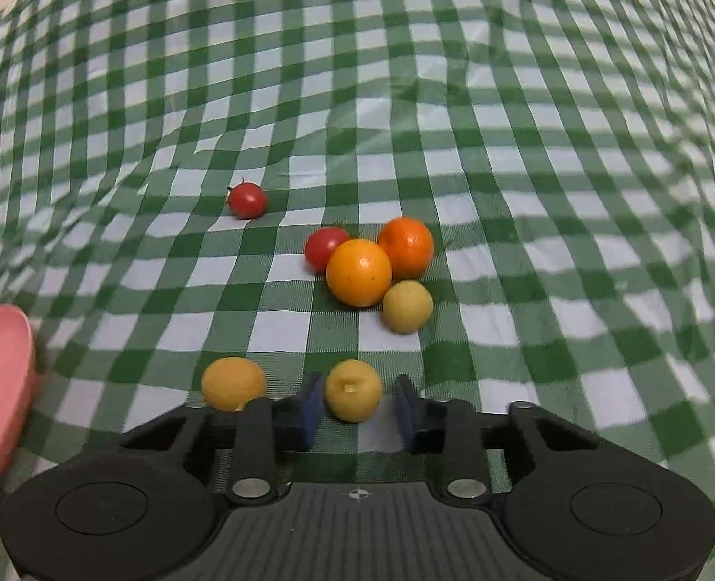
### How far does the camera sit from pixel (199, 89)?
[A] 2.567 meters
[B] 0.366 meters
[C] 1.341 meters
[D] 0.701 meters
[B] 0.366 meters

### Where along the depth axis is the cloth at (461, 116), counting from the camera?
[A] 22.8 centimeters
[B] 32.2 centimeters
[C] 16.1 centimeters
[B] 32.2 centimeters

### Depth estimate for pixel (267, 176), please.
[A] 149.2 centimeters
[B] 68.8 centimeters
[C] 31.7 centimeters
[C] 31.7 centimeters

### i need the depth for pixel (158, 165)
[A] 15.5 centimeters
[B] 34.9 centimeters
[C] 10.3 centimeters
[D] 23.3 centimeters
[B] 34.9 centimeters

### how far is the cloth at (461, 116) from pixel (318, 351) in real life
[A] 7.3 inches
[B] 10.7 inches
[B] 10.7 inches

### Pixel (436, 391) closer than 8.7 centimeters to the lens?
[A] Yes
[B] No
[B] No

